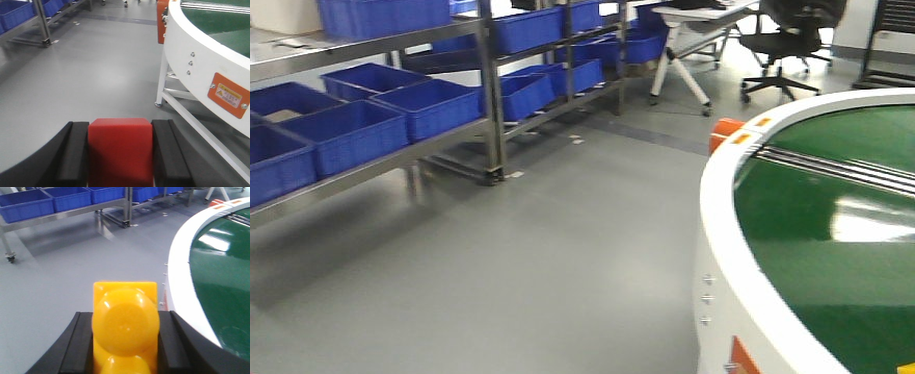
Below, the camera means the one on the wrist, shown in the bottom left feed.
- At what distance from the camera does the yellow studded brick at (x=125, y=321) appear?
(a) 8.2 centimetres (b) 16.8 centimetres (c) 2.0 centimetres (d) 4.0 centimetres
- a
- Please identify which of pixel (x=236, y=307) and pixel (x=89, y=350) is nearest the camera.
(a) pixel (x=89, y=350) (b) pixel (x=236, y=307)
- a
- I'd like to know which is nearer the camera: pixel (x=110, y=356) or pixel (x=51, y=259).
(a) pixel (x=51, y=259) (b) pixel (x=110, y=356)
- b
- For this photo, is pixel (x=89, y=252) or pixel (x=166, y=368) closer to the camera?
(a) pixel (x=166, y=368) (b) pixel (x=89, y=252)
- a
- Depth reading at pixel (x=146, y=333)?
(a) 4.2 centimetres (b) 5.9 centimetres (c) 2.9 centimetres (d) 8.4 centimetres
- d
